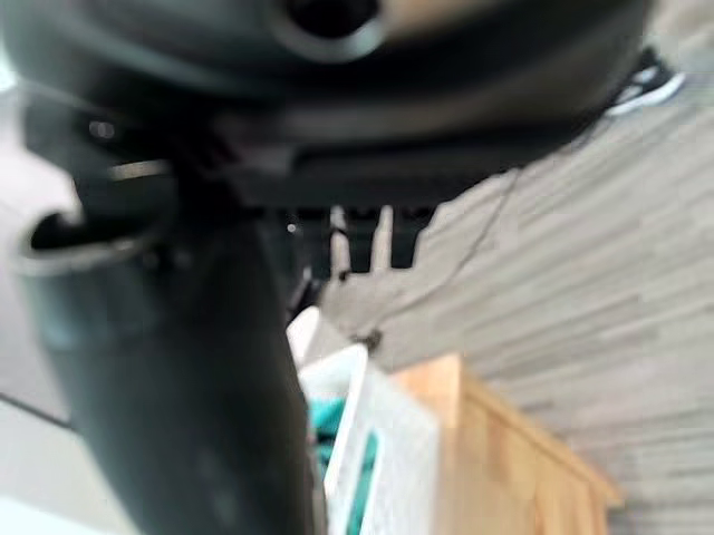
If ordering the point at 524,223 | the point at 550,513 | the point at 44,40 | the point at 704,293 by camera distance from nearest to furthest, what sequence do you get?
the point at 44,40 < the point at 550,513 < the point at 704,293 < the point at 524,223

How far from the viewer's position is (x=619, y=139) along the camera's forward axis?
0.994m

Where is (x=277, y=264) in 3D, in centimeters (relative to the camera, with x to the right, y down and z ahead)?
(-1.9, -0.3, 8.2)

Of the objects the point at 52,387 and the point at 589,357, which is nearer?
the point at 52,387

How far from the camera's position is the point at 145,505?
2.81 inches

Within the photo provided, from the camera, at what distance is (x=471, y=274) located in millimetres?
1253

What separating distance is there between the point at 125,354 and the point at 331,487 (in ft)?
0.877

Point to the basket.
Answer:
(385, 445)

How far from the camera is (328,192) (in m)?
0.069

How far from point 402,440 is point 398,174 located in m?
0.336

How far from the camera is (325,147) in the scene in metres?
0.058

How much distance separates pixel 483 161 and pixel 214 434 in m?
0.076

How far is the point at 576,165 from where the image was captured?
110.1 centimetres

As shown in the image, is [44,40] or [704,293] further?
[704,293]

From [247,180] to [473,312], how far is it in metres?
1.136

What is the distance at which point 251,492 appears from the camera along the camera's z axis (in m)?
0.077

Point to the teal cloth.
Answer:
(324,419)

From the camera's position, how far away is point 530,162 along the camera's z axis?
6.2 cm

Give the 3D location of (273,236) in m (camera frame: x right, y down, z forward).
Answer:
(-0.020, -0.010, 0.082)
